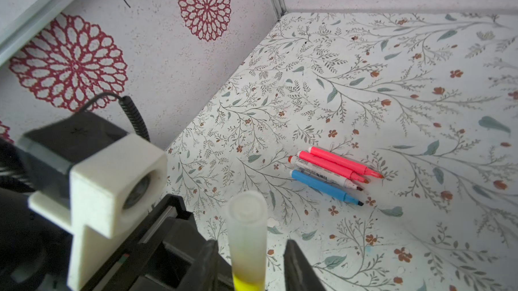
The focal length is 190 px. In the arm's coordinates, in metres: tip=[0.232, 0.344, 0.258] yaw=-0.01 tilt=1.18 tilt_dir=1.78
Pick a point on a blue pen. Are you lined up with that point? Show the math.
Blue pen: at (334, 191)
Where the gripper would land, going straight down: (331, 281)
Offset right in the image ≈ 0.035 m
Offset up in the image ≈ 0.108 m
Image right, in the arm's axes = (cos(yaw), sin(yaw)) = (cos(-0.01), sin(-0.01)) = (1.000, -0.010)
Image up, in the arm's axes = (-sin(yaw), cos(yaw)) = (0.010, 1.000)
Move = offset right × image right + offset up × image up = 0.035 × (1.000, -0.010) + 0.108 × (0.010, 1.000) = (0.036, 0.108) m
Target = tip + move = (0.232, 0.344) + (0.036, 0.108) = (0.268, 0.452) m
Distance to move = √(0.036² + 0.108²) = 0.114 m
Lined up (within 0.02 m)? 0.114 ≥ 0.02, so no
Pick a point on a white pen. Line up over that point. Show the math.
White pen: at (318, 171)
Where the gripper would land, going straight down: (331, 281)
Offset right in the image ≈ 0.020 m (measured in the arm's xy plane; from this camera angle, the point appears left of the landing spot)
Offset up in the image ≈ 0.145 m
Image right, in the arm's axes = (cos(yaw), sin(yaw)) = (cos(-0.01), sin(-0.01)) = (1.000, -0.010)
Image up, in the arm's axes = (-sin(yaw), cos(yaw)) = (0.010, 1.000)
Move = offset right × image right + offset up × image up = 0.020 × (1.000, -0.010) + 0.145 × (0.010, 1.000) = (0.021, 0.145) m
Target = tip + move = (0.232, 0.344) + (0.021, 0.145) = (0.253, 0.489) m
Distance to move = √(0.021² + 0.145²) = 0.147 m
Lined up already (within 0.02 m)? 0.147 ≥ 0.02, so no
